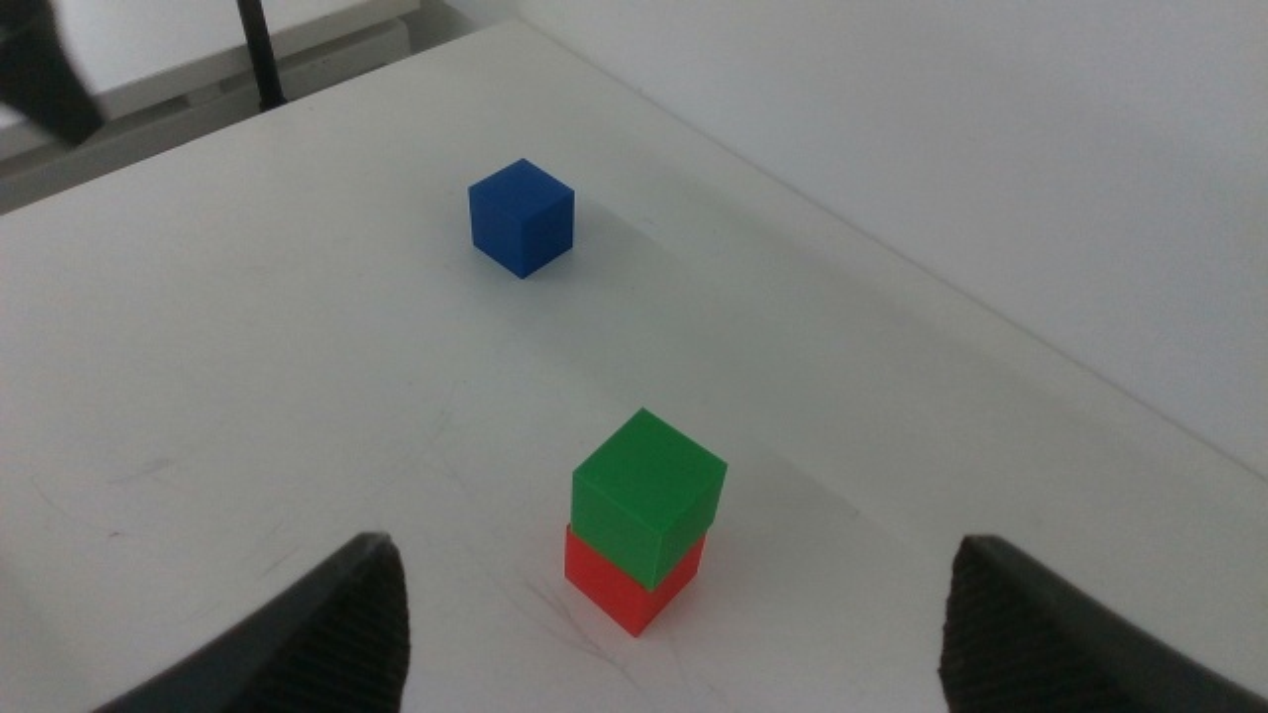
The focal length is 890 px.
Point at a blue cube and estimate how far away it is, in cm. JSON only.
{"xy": [520, 214], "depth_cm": 57.3}
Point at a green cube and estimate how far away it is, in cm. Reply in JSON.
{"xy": [648, 486], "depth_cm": 38.1}
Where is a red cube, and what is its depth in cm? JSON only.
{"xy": [625, 583], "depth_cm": 41.7}
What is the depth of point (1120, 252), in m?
0.551
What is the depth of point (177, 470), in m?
0.488
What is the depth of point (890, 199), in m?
0.652
